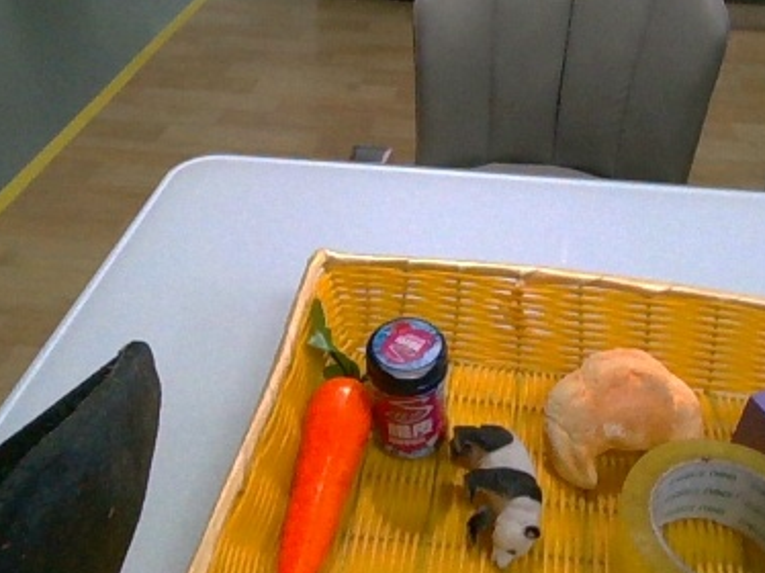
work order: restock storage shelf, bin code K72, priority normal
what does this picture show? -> a yellow woven basket on a white table holding a few items like a toy panda and a carrot, with a grey chair behind the table and a dark gripper finger at the left.
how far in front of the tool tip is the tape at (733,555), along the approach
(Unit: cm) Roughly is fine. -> 21
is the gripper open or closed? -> i can't tell for sure, since only one dark finger is clearly in view at the left edge.
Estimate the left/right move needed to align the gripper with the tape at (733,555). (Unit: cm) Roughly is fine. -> right 17
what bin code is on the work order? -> K72
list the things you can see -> basket, carrot, jar, panda figure, croissant-like bread, tape roll, purple object, table, chair, gripper finger
